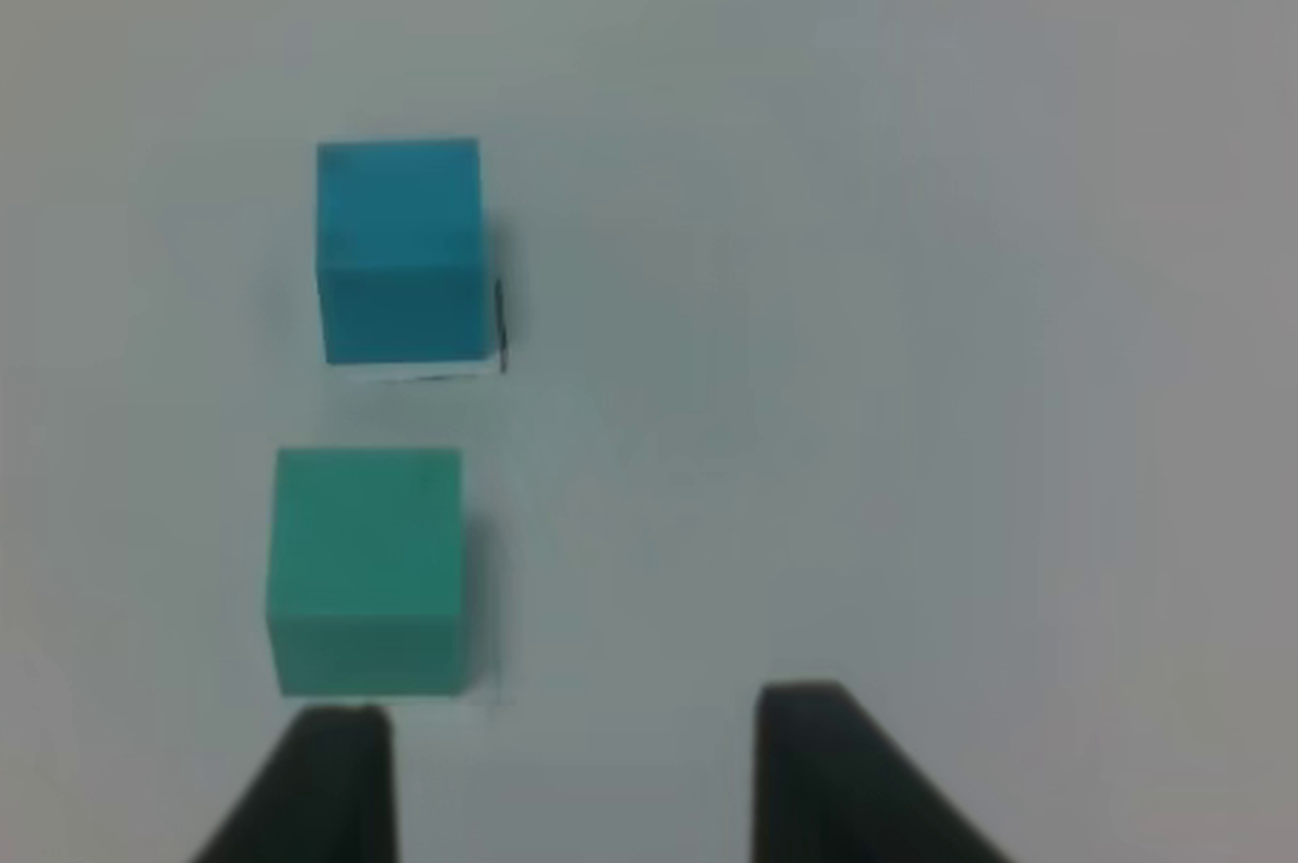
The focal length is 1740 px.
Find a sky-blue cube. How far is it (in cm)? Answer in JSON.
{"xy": [401, 247], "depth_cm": 41.0}
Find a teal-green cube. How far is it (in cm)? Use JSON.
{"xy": [367, 570], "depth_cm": 36.1}
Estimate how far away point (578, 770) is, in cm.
37.6
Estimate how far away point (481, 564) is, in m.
0.406
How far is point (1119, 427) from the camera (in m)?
0.435
